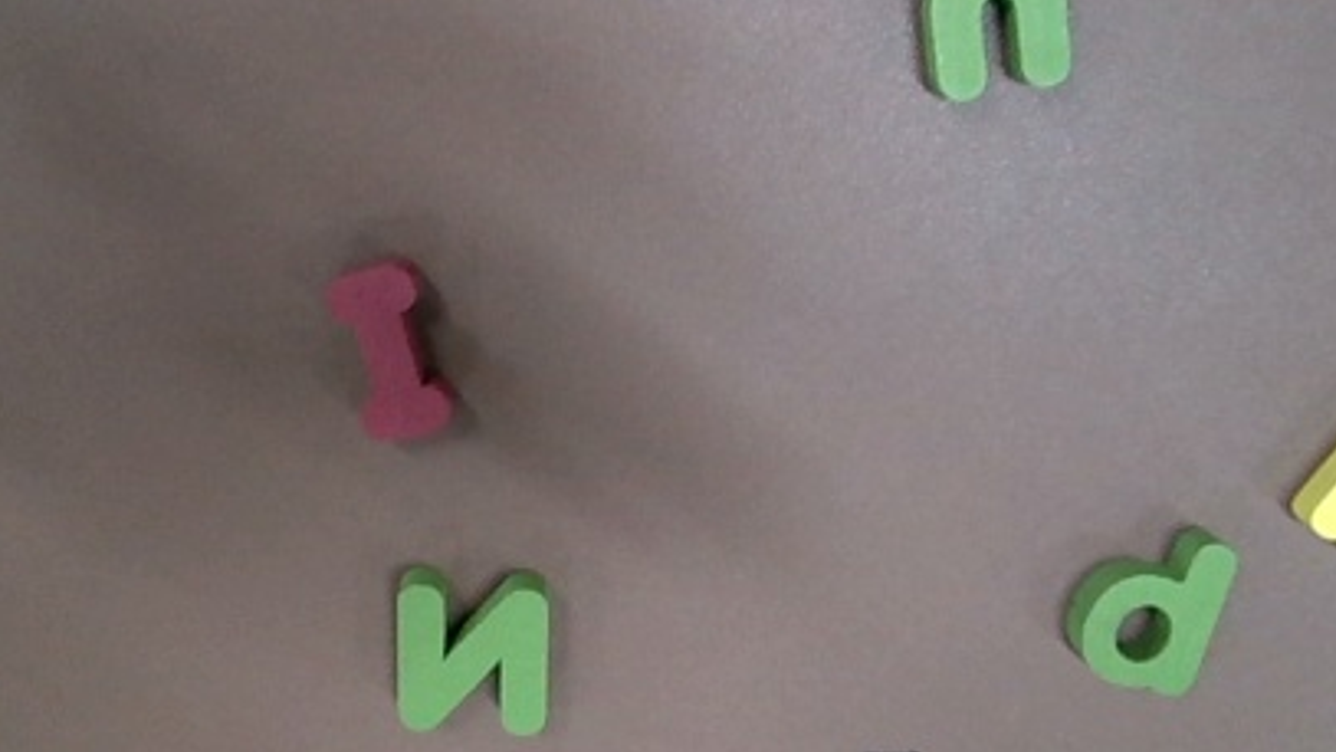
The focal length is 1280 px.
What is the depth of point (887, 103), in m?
0.23
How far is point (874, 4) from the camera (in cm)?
22.3
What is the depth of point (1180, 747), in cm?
25.4
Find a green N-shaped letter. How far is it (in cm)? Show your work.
Pixel: (507, 641)
Opposite edges: (400, 647), (550, 652)
Size in pixels = √((550 − 400)² + (652 − 647)²) = 150 px
True size ≈ 2.9 cm
Distance from the camera = focal length × true size / size in pixels = 1280 × 2.9 / 150 = 24.7 cm
